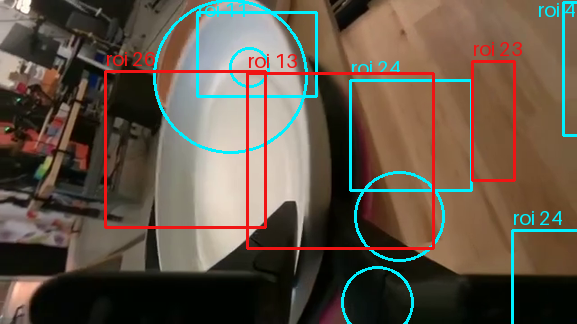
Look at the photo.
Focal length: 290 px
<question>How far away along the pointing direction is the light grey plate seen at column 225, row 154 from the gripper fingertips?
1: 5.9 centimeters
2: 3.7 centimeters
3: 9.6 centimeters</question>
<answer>3</answer>
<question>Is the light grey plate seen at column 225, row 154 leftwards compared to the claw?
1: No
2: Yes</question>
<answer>2</answer>
